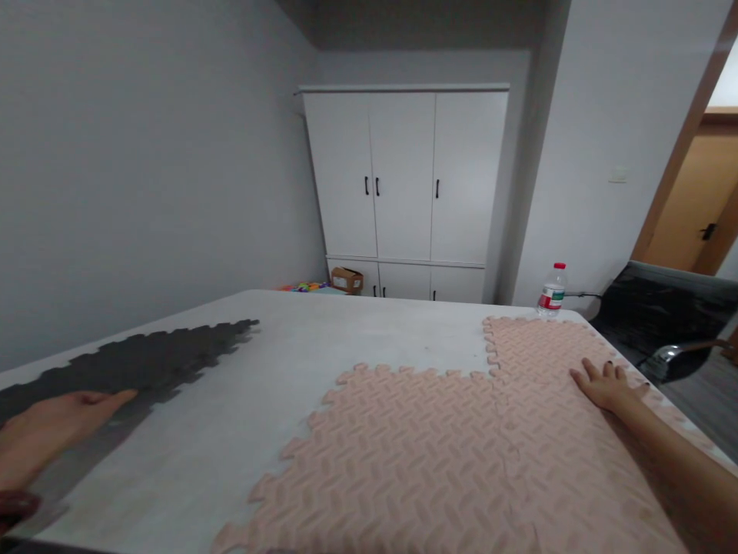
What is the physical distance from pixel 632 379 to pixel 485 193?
128.8 centimetres

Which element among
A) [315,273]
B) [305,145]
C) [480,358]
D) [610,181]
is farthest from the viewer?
[315,273]

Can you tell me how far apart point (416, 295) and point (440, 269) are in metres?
0.338

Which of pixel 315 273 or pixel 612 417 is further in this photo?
pixel 315 273

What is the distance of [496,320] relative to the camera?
652 millimetres

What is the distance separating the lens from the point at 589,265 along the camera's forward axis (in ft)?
3.392

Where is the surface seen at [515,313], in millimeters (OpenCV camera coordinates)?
(464, 161, 681)

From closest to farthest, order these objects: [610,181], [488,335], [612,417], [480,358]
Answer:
[612,417] → [480,358] → [488,335] → [610,181]

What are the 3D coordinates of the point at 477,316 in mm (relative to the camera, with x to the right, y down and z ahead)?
(331, 166, 694)

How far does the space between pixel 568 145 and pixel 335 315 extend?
4.570 ft

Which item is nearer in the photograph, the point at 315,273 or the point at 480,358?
the point at 480,358

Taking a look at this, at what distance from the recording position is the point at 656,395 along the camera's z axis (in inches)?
11.81

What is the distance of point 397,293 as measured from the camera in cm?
181.8

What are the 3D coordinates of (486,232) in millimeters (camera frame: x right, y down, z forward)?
(697, -362, 1331)

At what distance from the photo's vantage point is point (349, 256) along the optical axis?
1853 millimetres

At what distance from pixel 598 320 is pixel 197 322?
174.0 cm

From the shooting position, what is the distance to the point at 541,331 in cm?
55.2

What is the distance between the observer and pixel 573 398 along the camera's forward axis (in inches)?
13.14

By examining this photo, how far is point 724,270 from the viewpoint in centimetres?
166.3

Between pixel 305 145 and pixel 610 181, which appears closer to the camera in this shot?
pixel 610 181

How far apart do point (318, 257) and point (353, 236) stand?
1.227ft

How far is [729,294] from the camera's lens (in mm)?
507

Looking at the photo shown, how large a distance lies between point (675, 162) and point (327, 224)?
199.0 cm
